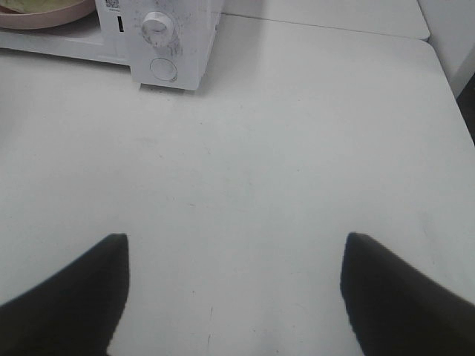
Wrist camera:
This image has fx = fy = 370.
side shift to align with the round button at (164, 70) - left: 9 centimetres
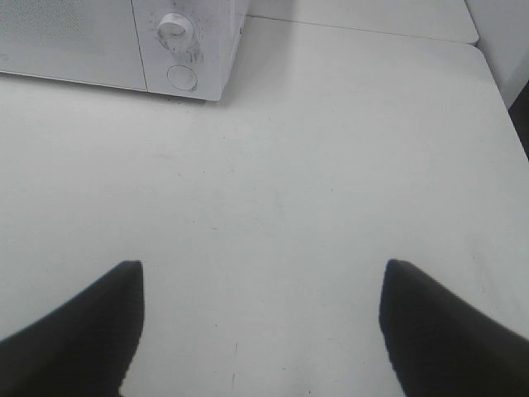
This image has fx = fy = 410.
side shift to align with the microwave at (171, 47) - left: 9 centimetres
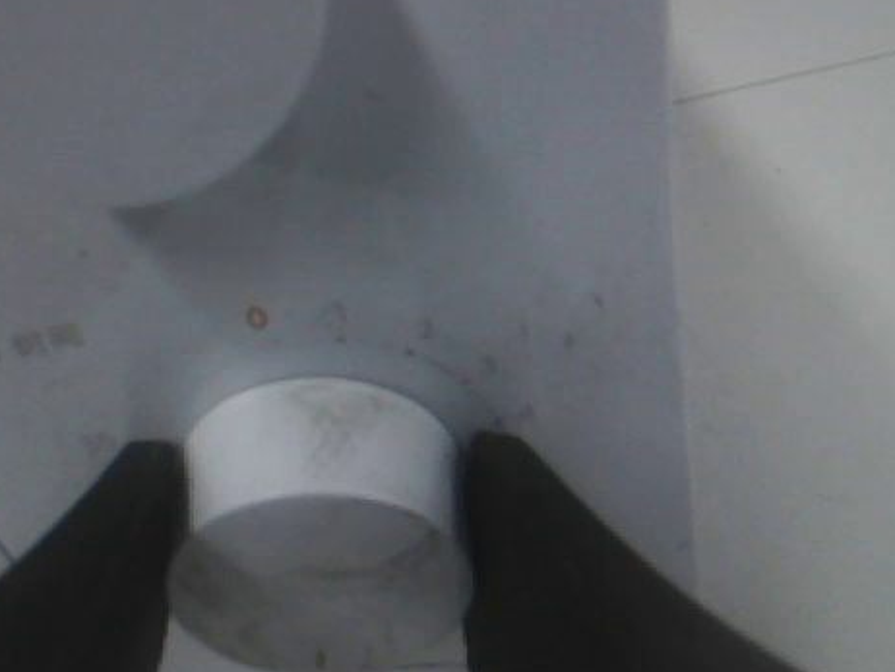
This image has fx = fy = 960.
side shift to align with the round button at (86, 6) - left: 2 centimetres
